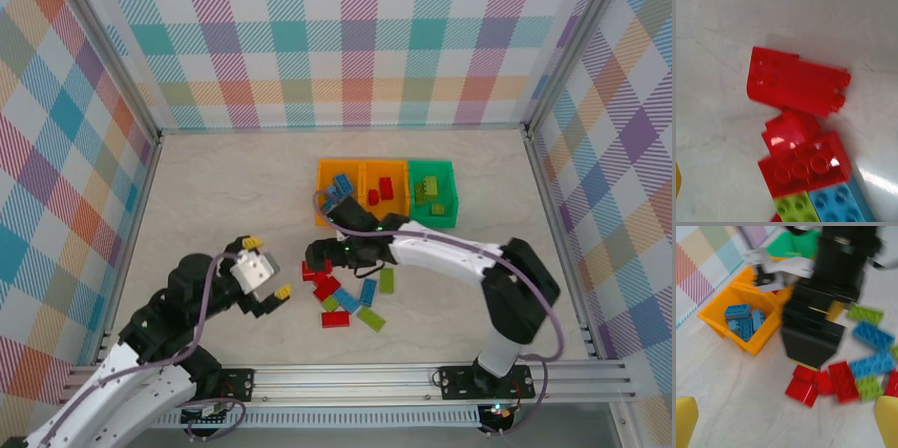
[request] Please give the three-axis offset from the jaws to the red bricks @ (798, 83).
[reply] 5 mm right, then 7 mm up, then 66 mm forward
